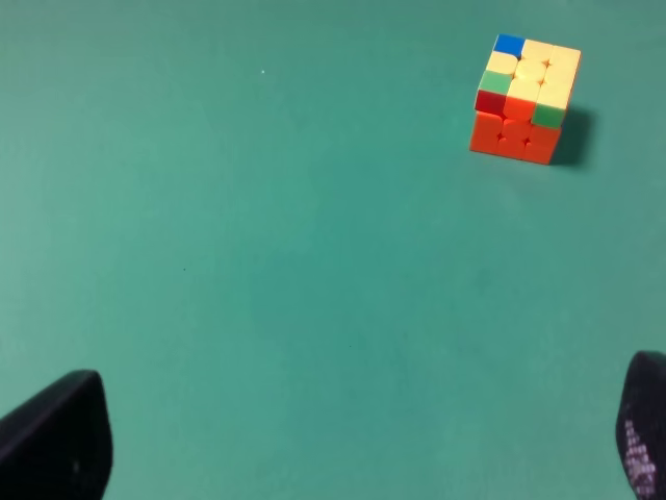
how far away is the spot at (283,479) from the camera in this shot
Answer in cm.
27.8 cm
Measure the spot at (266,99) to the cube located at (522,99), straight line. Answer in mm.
152 mm
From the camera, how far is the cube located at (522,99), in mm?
318 mm
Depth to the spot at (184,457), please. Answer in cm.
28.6 cm
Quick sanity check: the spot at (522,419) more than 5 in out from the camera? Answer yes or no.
yes
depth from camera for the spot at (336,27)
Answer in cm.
41.5 cm
